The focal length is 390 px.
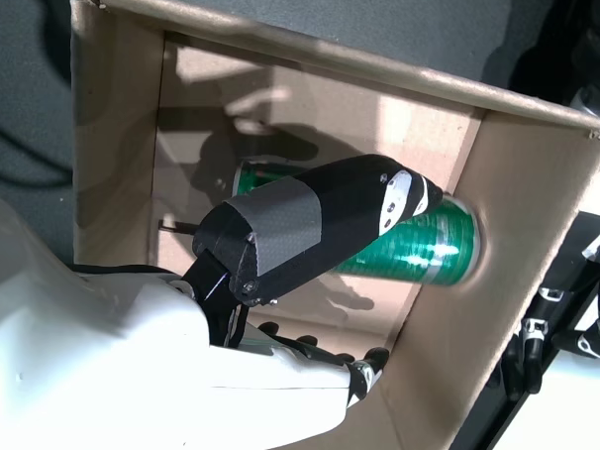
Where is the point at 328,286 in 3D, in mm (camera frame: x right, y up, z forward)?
(19, -42, 267)

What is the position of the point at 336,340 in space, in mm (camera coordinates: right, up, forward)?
(27, -86, 289)

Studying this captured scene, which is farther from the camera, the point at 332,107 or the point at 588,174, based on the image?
the point at 332,107

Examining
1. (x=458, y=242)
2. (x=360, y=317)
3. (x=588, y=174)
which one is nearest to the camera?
(x=588, y=174)

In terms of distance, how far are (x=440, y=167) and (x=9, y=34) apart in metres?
0.25

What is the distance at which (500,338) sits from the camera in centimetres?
17.6

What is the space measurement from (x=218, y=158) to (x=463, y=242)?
0.14 meters

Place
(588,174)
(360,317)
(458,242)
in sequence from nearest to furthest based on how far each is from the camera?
(588,174) < (458,242) < (360,317)

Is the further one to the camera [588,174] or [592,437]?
[592,437]

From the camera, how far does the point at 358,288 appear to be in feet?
0.88

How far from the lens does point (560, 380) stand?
27.1 centimetres

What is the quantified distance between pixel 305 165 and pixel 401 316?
0.428 feet

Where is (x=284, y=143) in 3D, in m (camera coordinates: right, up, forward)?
(-0.009, 0.047, 0.222)

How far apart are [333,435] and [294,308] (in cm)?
8.3

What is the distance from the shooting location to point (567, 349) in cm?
20.9

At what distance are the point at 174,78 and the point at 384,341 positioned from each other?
0.22 meters

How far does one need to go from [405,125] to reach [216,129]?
10.7 centimetres

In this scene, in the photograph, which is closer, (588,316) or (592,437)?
(588,316)

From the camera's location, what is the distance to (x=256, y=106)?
0.697 ft

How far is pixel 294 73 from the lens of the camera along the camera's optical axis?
0.20 meters

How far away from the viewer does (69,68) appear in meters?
0.21

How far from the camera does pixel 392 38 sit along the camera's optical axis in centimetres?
21.4

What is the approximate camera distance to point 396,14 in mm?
211
